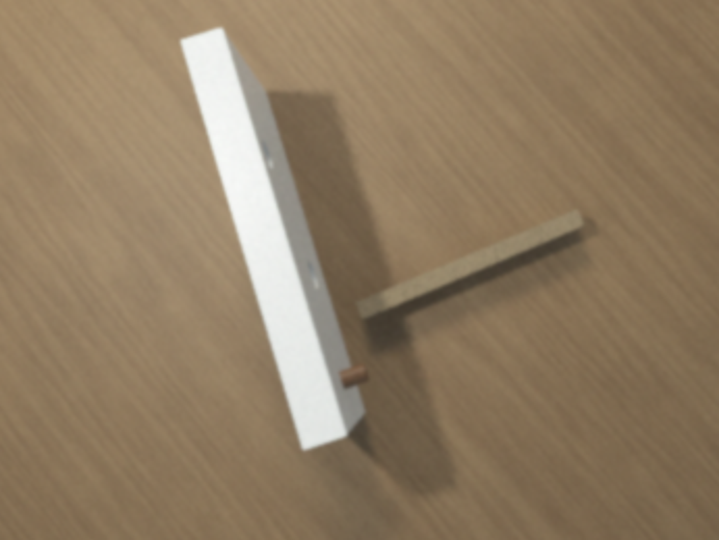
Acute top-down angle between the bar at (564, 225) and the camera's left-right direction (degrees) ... 22
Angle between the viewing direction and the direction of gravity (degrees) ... 7
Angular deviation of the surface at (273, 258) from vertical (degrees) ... 90
